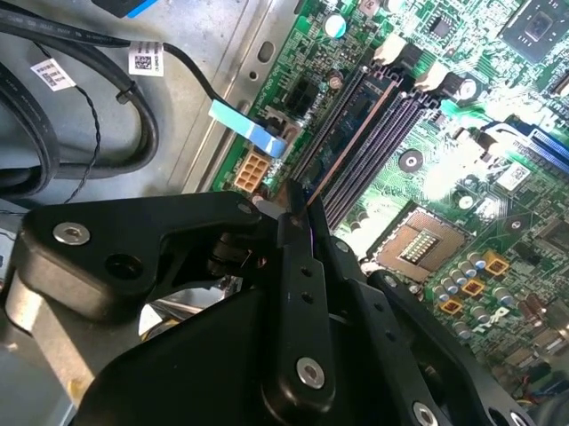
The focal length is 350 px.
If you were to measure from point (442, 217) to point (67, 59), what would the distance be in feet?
0.649

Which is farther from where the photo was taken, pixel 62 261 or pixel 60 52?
pixel 60 52

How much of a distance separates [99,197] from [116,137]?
39mm

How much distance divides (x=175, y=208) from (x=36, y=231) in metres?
0.034

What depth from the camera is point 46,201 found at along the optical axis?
19.7cm

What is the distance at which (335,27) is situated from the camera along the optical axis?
5.41 inches

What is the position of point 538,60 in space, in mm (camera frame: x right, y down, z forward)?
(109, -65, 149)

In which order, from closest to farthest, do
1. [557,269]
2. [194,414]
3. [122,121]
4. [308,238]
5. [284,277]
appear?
1. [194,414]
2. [284,277]
3. [308,238]
4. [122,121]
5. [557,269]

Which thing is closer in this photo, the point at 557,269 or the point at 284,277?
the point at 284,277

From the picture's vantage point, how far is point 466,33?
14.3cm

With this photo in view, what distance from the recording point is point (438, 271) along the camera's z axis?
206 millimetres

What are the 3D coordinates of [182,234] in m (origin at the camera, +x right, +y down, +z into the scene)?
(-0.026, 0.006, 0.089)

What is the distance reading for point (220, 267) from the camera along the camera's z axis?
108 millimetres

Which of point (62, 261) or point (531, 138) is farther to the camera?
point (531, 138)

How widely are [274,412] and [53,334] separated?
0.043m

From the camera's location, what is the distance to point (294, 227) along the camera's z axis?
11.7 centimetres

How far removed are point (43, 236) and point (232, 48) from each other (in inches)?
4.90

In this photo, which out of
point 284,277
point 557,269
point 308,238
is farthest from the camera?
point 557,269

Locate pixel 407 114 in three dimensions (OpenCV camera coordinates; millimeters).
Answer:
(55, -43, 154)

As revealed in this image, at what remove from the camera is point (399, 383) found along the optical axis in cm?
6.8

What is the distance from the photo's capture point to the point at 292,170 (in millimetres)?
169

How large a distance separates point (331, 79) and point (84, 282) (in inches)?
4.67

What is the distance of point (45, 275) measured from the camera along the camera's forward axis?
0.211 ft
